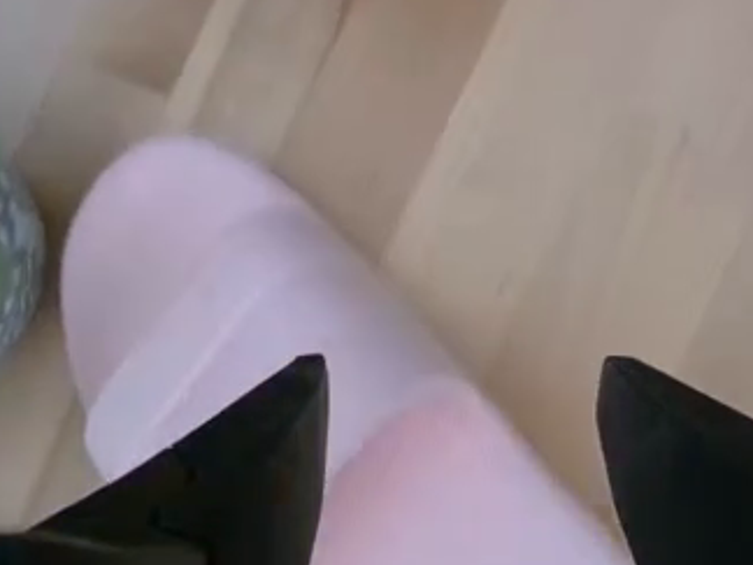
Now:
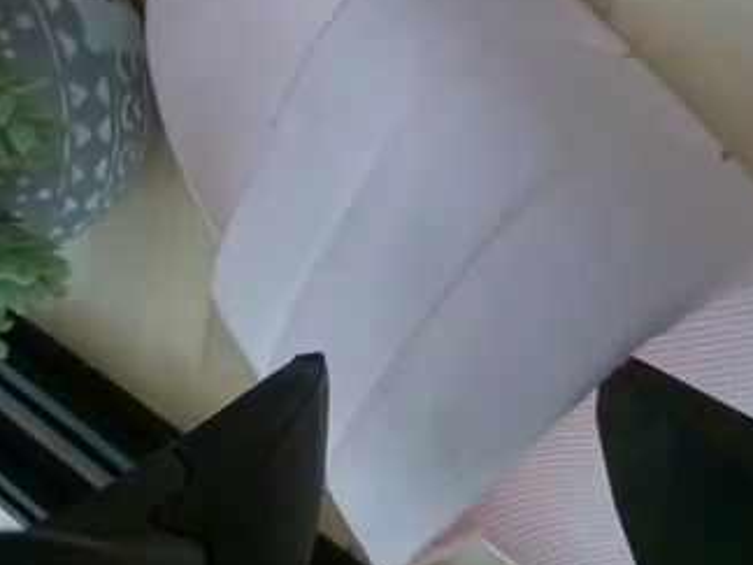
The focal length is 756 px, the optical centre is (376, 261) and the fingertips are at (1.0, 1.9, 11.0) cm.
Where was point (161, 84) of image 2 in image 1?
[65, 282]
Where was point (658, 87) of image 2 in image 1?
[404, 305]
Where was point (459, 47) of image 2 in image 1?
[296, 261]
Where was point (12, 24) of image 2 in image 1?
out of view
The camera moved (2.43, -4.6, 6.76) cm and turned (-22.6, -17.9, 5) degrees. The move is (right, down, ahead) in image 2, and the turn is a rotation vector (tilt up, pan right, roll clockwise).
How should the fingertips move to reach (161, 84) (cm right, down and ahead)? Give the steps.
Same point in image 1: (65, 282)
Lens distortion: small
Corrected for the turn = (65, 282) rotated by (22.6, 17.9, -5) degrees = (299, -4)
Parallax in x = 299 - 161 = 138 px
Pixels from centre = 299 - 376 = -77 px
Depth = (focal length * move right - pixels from centre * move ahead) / parallax = (756 * 2.43 - (-77) * 6.76) / 138 = (1837.08 - (-520.52)) / 138 = 2357.6 / 138 = 17.1 cm
Right of the camera = (x - centre x) * depth / focal length = (161 - 376) * 17.1 / 756 = -4.9 cm
Down from the camera = (y - centre y) * depth / focal length = (84 - 261) * 17.1 / 756 = -4.0 cm
Offset = (right, down, depth) - fingertips = (-4.9, -4.0, 17.1) - (1.0, 1.9, 11.0) = (-5.9, -5.9, 6.1) cm
Would closing now pinch that exact spot? no
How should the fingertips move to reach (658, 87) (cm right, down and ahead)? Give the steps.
Same point in image 1: (404, 305)
Lens distortion: small
Corrected for the turn = (404, 305) rotated by (22.6, 17.9, -5) degrees = (654, -28)
Parallax in y = -28 - 87 = -115 px
Pixels from centre = -28 - 261 = -289 px
Depth = (focal length * move down - pixels from centre * move ahead) / parallax = (756 * (-4.6) - (-289) * 6.76) / (-115) = (-3477.6 - (-1953.64)) / (-115) = -1523.96 / (-115) = 13.3 cm
Right of the camera = (x - centre x) * depth / focal length = (658 - 376) * 13.3 / 756 = 5.0 cm
Down from the camera = (y - centre y) * depth / focal length = (87 - 261) * 13.3 / 756 = -3.1 cm
Offset = (right, down, depth) - fingertips = (5.0, -3.1, 13.3) - (1.0, 1.9, 11.0) = (4.0, -5.0, 2.3) cm
Would closing now pinch that exact spot? no
